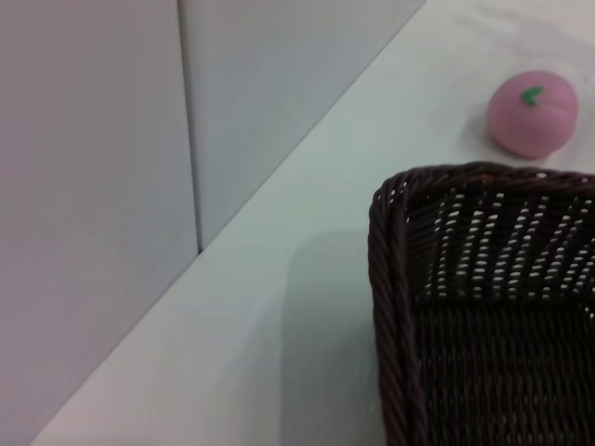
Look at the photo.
[request] I want to know how far the point at column 459, row 252 is from the camera. Report lengths in mm.
[reply] 327 mm
[request] Camera distance of the point at column 588, row 217? Report lengths in mm.
[reply] 311 mm
[request] Depth comparison between the point at column 347, row 243 and the point at column 185, row 372: which is farther?
[reply] the point at column 347, row 243
[request] In this picture, how far from the camera is the point at column 483, row 417? Report lengths in mm.
[reply] 300 mm
[request] What's the distance to the point at column 113, row 428 from the camera position? Report lengths in mm.
[reply] 293 mm
[request] So how far away from us is the point at column 370, row 167 in this picture? Report lengths in mm.
[reply] 427 mm
